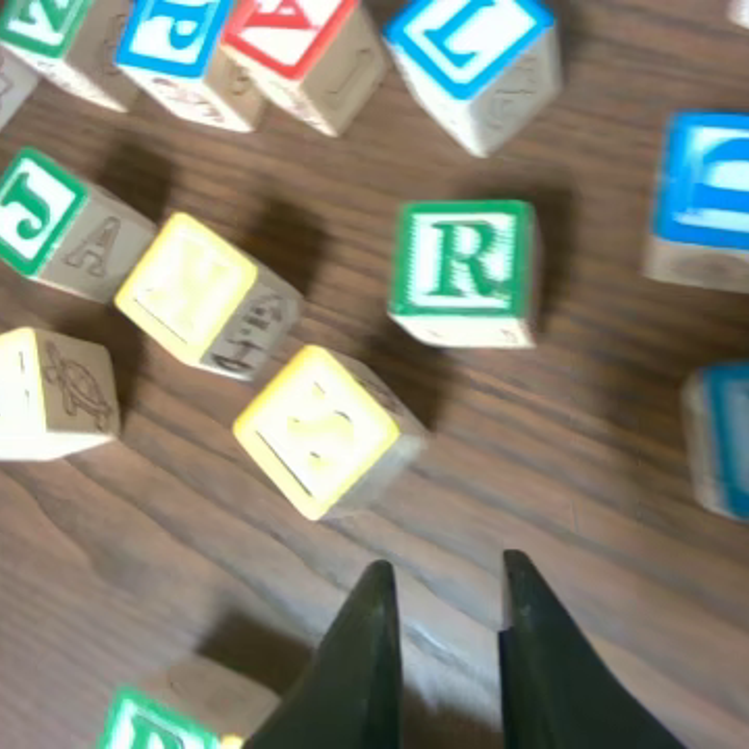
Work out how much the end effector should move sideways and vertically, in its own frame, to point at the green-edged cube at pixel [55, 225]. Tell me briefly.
The gripper should go 10.3 cm left and 3.1 cm up.
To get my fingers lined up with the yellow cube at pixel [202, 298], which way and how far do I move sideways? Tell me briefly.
5.7 cm left, approximately.
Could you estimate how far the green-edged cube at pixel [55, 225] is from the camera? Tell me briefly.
Somewhere near 18.4 cm.
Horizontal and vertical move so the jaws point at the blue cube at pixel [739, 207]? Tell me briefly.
Approximately 6.4 cm right and 4.4 cm up.
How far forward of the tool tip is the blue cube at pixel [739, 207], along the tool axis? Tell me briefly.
It's 7.0 cm.
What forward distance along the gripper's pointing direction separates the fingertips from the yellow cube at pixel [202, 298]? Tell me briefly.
I'd say 8.8 cm.
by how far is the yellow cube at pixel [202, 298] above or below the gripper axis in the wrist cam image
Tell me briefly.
Jog 1.8 cm up.
